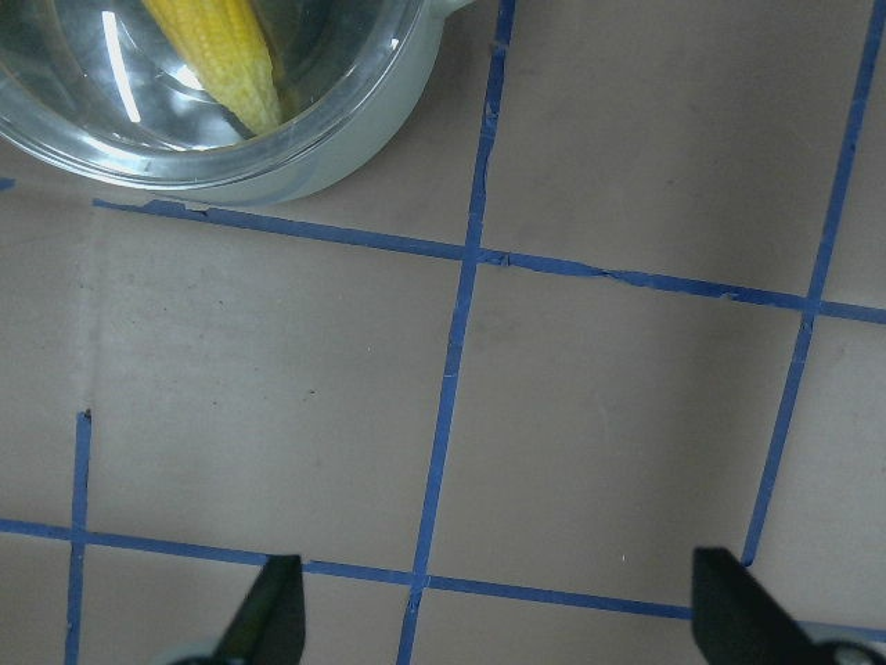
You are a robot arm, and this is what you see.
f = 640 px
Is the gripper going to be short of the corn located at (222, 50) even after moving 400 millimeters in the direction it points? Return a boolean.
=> false
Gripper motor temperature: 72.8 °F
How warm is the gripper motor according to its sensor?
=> The gripper motor reads 72.8 °F.
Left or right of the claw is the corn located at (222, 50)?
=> left
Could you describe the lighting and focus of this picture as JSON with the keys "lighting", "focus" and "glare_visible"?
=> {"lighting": "somewhat dim indoor light", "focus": "surface mostly sharp, gripper fingers blurry", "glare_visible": true}
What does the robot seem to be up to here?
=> It seems to be doing a pick-and-place task with the corn and its container, though the gripper isn't holding anything visible right now.
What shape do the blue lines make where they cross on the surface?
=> They form a grid of roughly rectangular cells.
